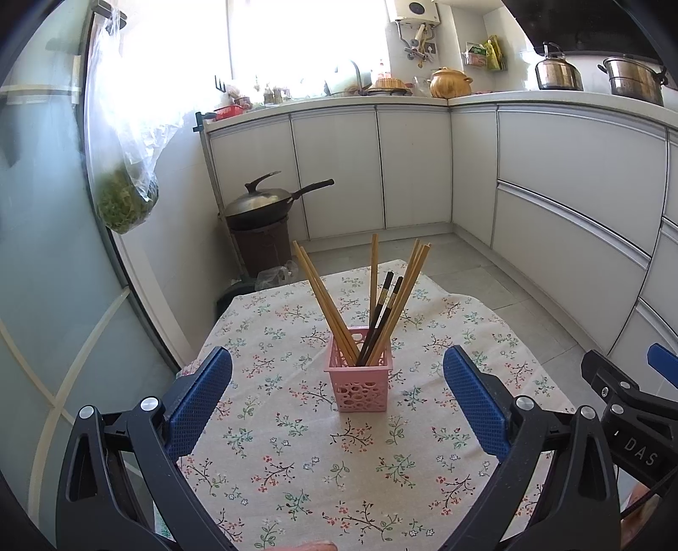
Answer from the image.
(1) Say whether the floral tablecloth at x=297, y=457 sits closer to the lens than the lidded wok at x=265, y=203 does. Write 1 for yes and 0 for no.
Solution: 1
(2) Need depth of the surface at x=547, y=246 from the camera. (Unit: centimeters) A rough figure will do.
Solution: 69
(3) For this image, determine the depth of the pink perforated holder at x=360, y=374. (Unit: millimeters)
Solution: 283
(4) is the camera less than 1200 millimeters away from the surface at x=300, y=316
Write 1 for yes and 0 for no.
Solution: 1
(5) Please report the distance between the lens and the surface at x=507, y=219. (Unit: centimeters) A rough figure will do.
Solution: 90
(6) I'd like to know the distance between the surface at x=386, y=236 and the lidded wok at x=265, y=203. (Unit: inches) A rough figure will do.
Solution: 28
